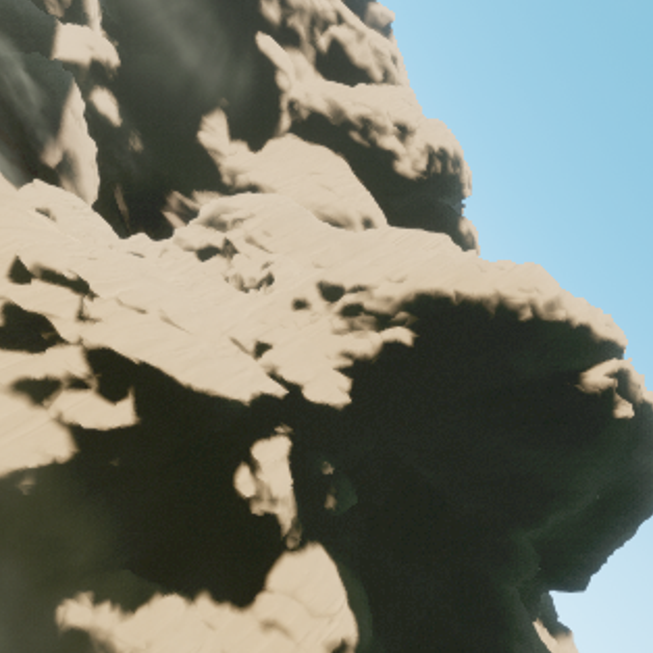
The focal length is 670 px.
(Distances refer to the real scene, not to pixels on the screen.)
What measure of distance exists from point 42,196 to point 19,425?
29.7 metres

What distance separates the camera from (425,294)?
44.8 m

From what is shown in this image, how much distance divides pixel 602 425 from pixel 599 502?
1429 cm

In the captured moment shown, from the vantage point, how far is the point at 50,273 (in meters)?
43.0

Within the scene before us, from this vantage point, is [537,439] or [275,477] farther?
[537,439]

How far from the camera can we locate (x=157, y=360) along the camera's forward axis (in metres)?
36.2

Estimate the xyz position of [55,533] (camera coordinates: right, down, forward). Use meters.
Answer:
(-13.41, 9.96, 34.34)

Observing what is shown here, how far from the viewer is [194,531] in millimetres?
39145

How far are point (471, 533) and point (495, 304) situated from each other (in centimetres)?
1756

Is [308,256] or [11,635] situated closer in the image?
[11,635]

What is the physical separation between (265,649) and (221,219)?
135 ft

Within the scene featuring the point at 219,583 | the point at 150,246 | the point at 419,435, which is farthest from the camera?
the point at 150,246

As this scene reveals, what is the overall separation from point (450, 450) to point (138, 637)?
936 inches

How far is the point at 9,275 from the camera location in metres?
43.2

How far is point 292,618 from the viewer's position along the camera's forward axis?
37.7 meters

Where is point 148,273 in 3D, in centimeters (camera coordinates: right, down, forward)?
(-1414, -446, 5261)

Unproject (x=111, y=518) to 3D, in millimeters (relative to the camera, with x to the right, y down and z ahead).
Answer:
(-11157, 9692, 35946)

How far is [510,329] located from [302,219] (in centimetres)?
2668

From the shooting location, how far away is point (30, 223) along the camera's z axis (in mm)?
50972

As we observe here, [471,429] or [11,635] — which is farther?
[471,429]

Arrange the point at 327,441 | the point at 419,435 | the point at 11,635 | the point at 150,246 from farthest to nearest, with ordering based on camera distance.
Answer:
the point at 150,246 → the point at 419,435 → the point at 327,441 → the point at 11,635

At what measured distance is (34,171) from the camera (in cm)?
7362

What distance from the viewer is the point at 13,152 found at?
2800 inches
